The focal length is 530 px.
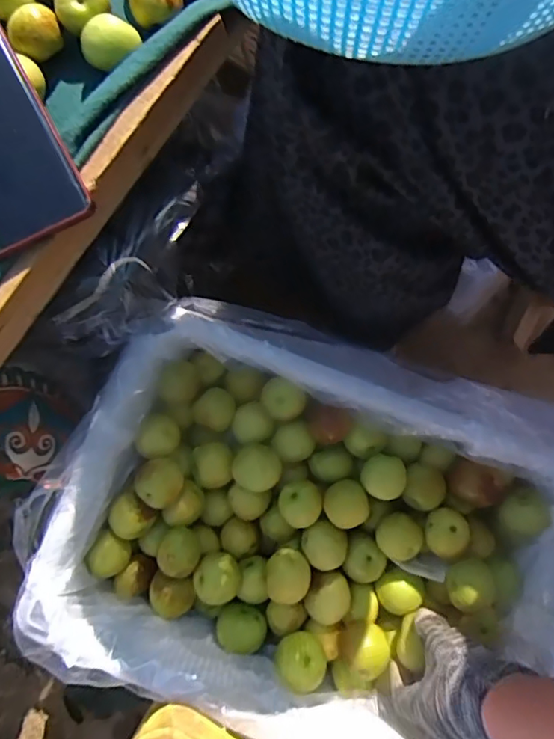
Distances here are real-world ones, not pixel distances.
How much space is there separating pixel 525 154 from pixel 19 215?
0.300 metres

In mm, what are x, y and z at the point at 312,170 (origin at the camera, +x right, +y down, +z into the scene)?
(22, -124, 315)

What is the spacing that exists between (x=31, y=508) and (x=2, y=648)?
0.338m

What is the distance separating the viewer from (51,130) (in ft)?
1.051

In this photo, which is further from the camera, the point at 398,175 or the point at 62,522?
the point at 62,522

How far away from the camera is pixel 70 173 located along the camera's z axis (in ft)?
1.063

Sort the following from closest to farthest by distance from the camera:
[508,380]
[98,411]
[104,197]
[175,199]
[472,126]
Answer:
[472,126]
[104,197]
[175,199]
[98,411]
[508,380]

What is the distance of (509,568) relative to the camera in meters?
0.519

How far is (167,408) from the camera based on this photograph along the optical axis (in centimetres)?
52.1

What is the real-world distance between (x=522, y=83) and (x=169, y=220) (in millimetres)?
263

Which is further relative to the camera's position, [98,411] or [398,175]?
[98,411]

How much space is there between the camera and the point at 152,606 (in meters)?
0.516

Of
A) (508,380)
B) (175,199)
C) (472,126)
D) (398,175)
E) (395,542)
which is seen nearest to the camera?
(472,126)

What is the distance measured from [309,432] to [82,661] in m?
0.255

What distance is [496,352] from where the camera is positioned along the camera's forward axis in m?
0.689

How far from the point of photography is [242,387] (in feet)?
1.801

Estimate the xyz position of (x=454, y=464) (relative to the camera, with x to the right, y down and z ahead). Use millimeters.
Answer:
(168, 85, 523)

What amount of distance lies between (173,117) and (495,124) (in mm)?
222

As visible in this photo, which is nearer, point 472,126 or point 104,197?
point 472,126

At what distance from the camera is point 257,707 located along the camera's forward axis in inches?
17.64

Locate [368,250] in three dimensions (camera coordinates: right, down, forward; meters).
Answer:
(0.064, -0.084, 0.362)

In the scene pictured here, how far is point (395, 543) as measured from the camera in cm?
50.7

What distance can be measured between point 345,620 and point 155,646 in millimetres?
169
